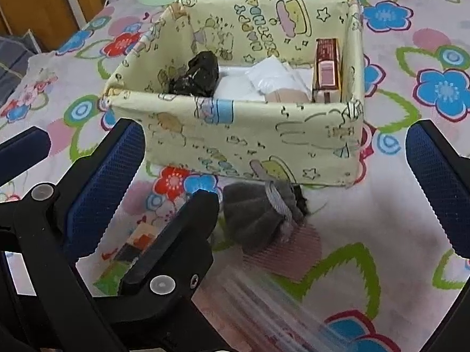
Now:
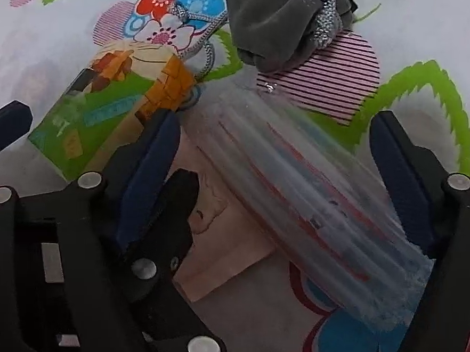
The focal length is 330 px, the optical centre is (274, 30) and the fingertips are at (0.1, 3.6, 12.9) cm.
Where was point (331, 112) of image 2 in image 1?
[289, 275]
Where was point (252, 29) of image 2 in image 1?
[239, 232]
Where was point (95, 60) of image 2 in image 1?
[136, 239]
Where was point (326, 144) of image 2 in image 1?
[283, 298]
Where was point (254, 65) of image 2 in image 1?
[241, 246]
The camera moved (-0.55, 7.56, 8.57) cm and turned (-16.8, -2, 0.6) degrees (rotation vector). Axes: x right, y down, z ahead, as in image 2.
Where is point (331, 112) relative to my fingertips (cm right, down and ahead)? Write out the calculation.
Match in image 1: (289, 275)
Lens distortion: too large to triangulate
Estimated depth ≈ 13.7 cm
Right of the camera ≈ 2.5 cm
Down from the camera ≈ 3.5 cm
From the fingertips = (right, down, depth) - fingertips = (2.5, 3.5, 13.7) - (0.1, 3.6, 12.9) = (2.4, -0.1, 0.8) cm
Would closing now pinch that exact spot? maybe
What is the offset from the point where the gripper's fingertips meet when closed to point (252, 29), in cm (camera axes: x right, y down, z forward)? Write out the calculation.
Match in image 1: (239, 232)
Lens distortion: too large to triangulate
Estimated depth ≈ 13.9 cm
Right of the camera = (x - centre x) · depth / focal length = (252 - 274) · 13.9 / 330 = -0.9 cm
Down from the camera = (y - centre y) · depth / focal length = (29 - 30) · 13.9 / 330 = 0.0 cm
From the fingertips = (right, down, depth) - fingertips = (-0.9, 0.0, 13.9) - (0.1, 3.6, 12.9) = (-1.0, -3.6, 1.0) cm
Would closing now pinch that exact spot? no
